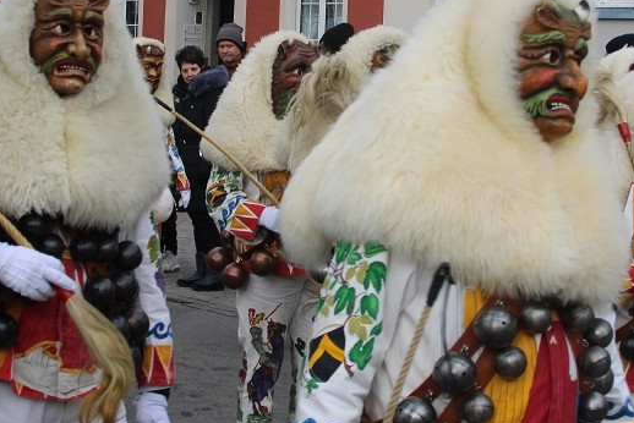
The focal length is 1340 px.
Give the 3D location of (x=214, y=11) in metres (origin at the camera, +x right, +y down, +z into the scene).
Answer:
(-1.64, -3.20, 21.44)

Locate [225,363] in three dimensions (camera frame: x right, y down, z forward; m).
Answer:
(-0.61, 1.02, 8.98)

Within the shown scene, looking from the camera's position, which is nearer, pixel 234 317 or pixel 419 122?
pixel 419 122

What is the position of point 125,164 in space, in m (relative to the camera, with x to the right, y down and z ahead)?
(-0.55, -0.14, 3.87)

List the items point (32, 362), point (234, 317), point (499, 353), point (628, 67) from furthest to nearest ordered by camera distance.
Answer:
1. point (234, 317)
2. point (628, 67)
3. point (32, 362)
4. point (499, 353)

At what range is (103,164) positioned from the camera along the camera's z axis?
3.78 metres

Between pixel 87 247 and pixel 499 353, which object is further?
pixel 87 247

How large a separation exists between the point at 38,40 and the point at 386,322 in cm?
141

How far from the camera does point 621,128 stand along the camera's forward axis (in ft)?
15.5

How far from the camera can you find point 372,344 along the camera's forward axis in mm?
2964

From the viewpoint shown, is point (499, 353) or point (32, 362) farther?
point (32, 362)

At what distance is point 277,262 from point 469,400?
323cm

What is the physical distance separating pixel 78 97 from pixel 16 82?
18 cm

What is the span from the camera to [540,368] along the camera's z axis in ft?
10.1

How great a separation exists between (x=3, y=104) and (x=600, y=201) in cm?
166

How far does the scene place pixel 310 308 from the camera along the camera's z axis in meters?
6.22

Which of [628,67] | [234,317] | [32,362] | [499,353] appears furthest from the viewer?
[234,317]

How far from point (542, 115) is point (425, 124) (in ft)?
0.95

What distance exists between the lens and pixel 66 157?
12.2 ft

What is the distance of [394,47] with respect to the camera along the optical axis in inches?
242

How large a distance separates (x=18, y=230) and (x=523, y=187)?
145 cm

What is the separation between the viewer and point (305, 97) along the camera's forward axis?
602 centimetres

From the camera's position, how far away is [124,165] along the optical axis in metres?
3.86
